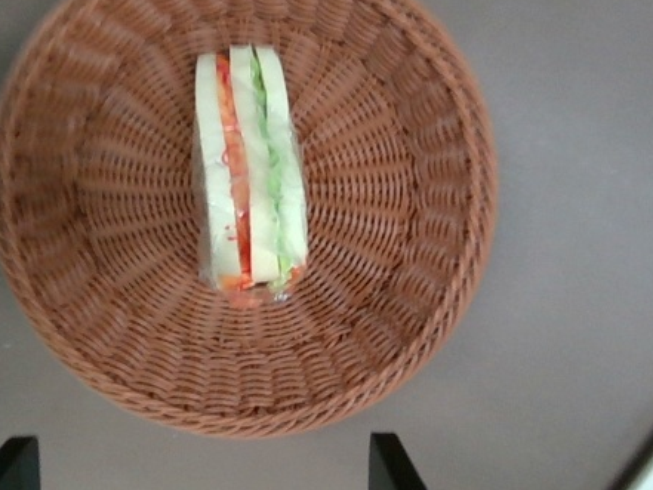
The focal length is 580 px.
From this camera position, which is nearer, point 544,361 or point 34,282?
point 34,282

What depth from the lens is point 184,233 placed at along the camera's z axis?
366 mm

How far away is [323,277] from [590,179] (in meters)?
0.190

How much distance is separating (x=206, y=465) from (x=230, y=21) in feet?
1.014

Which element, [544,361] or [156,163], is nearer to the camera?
[156,163]

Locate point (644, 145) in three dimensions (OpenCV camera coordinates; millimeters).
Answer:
(210, -66, 391)

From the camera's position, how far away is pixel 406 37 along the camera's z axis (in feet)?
1.031

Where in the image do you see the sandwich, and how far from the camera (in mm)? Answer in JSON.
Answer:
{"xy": [248, 170], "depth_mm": 278}

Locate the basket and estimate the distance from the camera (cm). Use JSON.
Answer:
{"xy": [104, 342], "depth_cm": 35.4}

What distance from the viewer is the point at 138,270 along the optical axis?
1.217ft

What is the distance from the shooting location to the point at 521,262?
0.403 m

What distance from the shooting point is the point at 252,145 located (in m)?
0.286

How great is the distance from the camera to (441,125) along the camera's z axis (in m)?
0.338

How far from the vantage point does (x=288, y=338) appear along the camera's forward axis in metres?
0.389

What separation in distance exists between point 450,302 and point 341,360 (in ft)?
0.264

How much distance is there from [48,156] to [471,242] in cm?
25.7

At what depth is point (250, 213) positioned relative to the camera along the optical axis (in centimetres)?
26.7

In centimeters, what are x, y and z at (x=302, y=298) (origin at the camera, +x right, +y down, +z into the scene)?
(-1.6, 3.5, 38.3)

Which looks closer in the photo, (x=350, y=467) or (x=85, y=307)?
(x=85, y=307)
